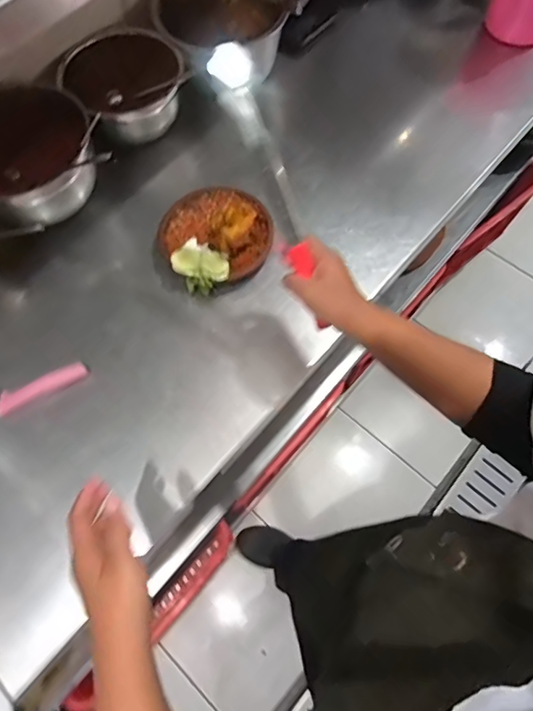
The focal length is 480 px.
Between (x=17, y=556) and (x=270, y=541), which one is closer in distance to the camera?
(x=17, y=556)

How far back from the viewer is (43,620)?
1.868ft

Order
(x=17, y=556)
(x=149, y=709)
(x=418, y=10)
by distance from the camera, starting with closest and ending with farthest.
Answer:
(x=149, y=709)
(x=17, y=556)
(x=418, y=10)

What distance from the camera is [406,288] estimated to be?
1052 millimetres

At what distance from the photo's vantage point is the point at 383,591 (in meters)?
0.302

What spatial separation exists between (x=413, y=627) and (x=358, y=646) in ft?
0.139

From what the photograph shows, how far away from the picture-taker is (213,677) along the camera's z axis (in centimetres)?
126.4

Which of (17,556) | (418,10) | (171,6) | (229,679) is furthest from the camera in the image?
(229,679)

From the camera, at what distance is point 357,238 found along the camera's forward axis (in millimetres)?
730

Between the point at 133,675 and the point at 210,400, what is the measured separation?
334mm

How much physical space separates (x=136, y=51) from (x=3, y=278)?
1.367 feet

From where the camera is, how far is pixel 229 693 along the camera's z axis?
125.1 cm

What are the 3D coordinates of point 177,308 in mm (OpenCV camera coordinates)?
(-127, -67, 674)

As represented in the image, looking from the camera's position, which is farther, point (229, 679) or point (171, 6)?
point (229, 679)

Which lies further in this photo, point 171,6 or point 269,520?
point 269,520

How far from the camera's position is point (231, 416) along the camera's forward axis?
2.009 feet

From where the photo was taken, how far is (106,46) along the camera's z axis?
0.718 m

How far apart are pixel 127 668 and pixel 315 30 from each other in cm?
104.8

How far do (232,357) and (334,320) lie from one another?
0.185 metres

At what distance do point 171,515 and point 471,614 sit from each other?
389 millimetres

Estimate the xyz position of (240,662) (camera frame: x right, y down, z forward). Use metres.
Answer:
(-0.070, 0.820, 1.313)

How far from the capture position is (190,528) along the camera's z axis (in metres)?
0.854

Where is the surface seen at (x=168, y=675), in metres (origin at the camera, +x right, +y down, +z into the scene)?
(-0.236, 0.766, 1.169)
